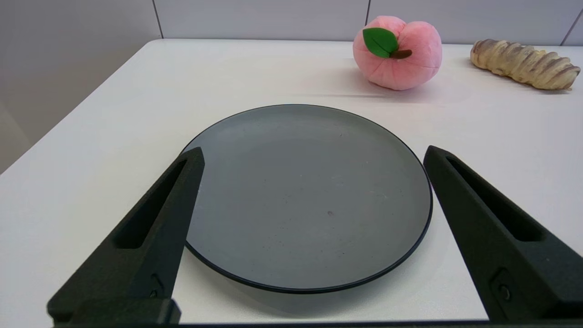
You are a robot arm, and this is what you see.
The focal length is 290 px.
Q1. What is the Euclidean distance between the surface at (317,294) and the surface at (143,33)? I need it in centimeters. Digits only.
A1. 60.4

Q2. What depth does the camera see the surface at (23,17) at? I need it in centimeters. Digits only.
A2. 55.4

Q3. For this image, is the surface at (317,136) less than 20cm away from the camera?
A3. no

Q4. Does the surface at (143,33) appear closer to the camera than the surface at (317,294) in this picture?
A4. no

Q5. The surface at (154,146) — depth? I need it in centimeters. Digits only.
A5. 32.0

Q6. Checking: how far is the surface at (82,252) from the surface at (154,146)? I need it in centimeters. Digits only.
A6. 13.4

